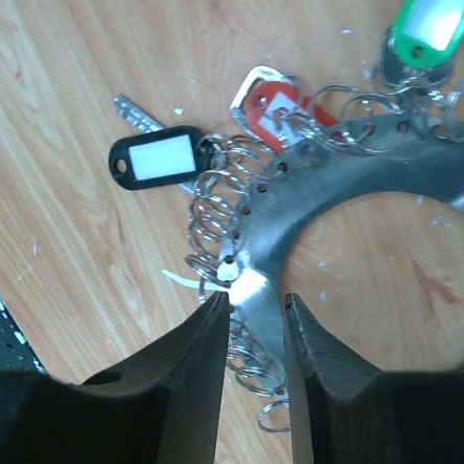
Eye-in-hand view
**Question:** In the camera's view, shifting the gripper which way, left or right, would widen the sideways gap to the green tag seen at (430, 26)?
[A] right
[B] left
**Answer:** B

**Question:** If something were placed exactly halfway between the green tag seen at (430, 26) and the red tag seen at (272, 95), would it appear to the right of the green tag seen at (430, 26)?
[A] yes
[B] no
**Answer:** B

